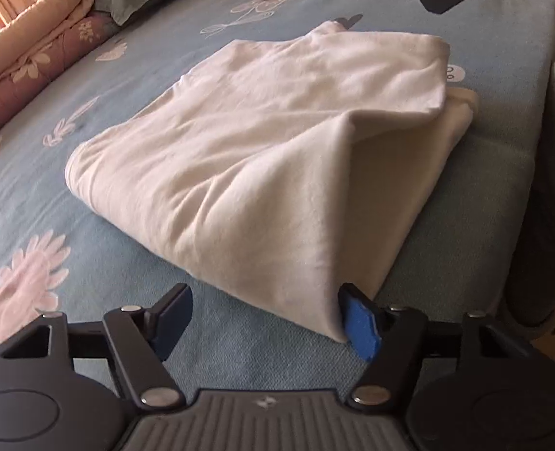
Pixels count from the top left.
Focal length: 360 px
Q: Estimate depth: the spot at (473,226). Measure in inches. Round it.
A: The spot at (473,226) sits about 6 inches away.
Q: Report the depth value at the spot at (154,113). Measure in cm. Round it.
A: It's roughly 28 centimetres from the lens.
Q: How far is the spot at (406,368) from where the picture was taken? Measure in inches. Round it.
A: Its depth is about 3 inches.
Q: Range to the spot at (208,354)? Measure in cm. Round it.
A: Roughly 16 centimetres.
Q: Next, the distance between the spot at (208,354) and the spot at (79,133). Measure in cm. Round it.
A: I'd say 39 centimetres.
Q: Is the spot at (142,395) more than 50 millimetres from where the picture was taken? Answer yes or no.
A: yes
